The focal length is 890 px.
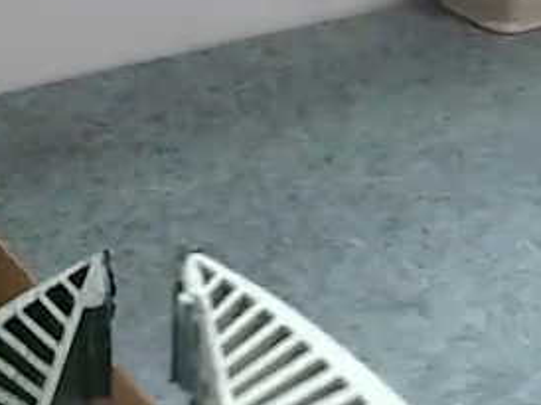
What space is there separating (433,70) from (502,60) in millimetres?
54

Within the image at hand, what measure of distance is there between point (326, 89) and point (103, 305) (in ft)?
1.487

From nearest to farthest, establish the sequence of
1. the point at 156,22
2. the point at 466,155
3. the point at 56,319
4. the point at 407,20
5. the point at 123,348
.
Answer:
the point at 56,319
the point at 123,348
the point at 466,155
the point at 156,22
the point at 407,20

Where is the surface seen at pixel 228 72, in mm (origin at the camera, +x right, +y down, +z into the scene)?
(-27, -84, 569)

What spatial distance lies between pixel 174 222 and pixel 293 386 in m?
0.339

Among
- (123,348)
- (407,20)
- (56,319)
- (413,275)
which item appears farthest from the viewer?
(407,20)

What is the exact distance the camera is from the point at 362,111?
54.7 cm

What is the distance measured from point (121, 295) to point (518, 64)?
35.1 centimetres

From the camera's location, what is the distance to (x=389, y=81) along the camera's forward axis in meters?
0.580

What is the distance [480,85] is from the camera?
1.928 ft

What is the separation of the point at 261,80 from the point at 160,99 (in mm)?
71

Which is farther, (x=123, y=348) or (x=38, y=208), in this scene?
(x=38, y=208)

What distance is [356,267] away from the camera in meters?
0.427

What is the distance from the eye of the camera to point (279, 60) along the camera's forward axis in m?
0.591

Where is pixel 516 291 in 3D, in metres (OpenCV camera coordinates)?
(0.111, 0.040, 0.427)

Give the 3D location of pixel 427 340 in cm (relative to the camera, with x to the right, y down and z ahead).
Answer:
(6.6, 5.8, 39.4)

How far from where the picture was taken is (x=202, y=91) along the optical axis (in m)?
0.545

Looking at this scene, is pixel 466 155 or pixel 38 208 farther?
pixel 466 155

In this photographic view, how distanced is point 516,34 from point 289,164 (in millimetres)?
255

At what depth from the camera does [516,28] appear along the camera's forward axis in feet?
2.154

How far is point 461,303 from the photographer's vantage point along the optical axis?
16.39 inches

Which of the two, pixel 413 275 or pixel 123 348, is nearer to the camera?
pixel 123 348

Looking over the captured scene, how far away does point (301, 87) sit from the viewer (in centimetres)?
56.1
